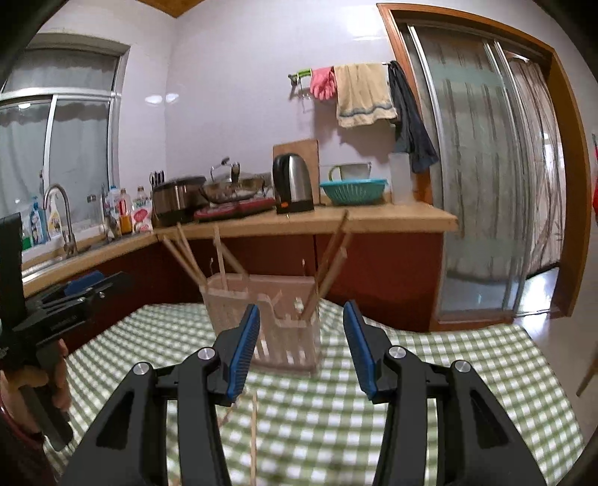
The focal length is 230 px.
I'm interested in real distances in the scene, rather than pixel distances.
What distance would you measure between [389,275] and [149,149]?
1.749 metres

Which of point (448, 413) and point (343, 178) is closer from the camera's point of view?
point (448, 413)

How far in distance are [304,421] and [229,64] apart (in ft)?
5.865

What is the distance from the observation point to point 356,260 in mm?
640

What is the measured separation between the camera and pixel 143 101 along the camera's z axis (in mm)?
1140

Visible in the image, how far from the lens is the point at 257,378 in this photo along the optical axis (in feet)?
1.070

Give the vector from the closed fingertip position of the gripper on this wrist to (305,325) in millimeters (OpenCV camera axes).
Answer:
(6, 61, 167)

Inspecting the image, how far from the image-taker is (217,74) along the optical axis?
3.768ft

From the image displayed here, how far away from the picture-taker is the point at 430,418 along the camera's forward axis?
201mm

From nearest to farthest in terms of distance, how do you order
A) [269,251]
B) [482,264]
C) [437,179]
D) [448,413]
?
[448,413]
[269,251]
[437,179]
[482,264]

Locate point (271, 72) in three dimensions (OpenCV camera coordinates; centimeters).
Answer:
(-17.5, -107.9, 105.4)

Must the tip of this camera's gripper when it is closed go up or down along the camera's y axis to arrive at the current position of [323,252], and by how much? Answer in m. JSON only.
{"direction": "up", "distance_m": 0.036}

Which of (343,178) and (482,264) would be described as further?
(482,264)

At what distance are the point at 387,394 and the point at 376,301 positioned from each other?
0.634 meters

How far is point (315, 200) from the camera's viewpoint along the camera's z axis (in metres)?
1.127

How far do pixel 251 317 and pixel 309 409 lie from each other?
0.789ft

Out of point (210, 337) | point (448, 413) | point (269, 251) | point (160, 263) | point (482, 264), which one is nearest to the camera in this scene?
point (448, 413)

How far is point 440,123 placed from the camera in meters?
0.927

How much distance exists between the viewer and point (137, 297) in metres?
0.774

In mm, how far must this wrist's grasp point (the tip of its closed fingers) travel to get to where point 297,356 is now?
221

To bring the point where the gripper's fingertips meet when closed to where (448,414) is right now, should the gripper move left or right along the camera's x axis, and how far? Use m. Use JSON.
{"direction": "right", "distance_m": 0.049}

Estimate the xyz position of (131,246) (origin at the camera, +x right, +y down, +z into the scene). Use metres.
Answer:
(-0.686, -0.026, 0.750)

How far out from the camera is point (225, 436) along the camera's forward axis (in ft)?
0.699

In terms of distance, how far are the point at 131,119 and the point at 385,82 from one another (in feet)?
5.392

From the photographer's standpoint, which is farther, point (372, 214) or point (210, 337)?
point (372, 214)

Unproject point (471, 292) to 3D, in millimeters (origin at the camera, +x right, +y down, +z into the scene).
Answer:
(1186, 275, 1255)

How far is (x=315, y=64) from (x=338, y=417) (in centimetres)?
146.5
